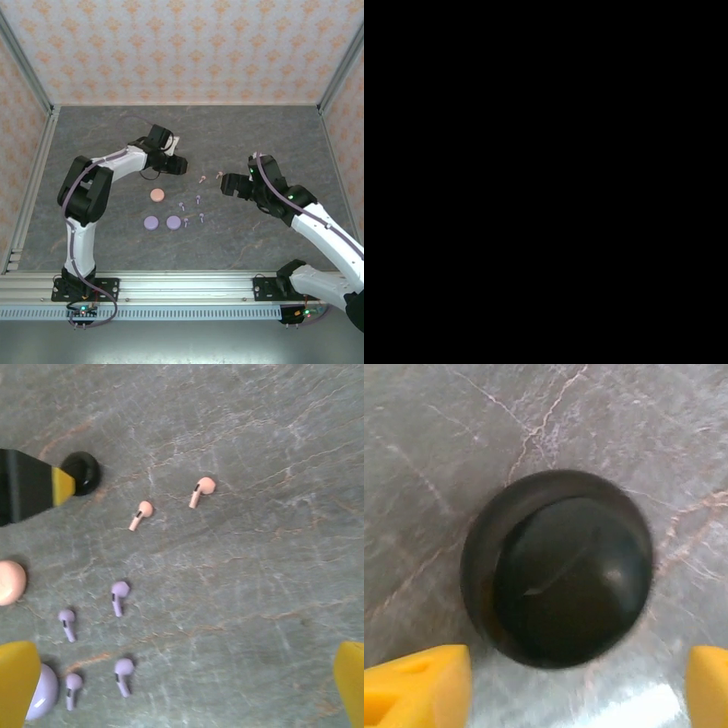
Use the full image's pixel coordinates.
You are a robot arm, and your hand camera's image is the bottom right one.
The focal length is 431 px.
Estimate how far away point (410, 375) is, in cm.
10.7
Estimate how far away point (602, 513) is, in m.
0.104
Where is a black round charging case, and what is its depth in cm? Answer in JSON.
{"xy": [558, 567], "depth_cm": 9.6}
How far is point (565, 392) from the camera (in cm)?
12.2
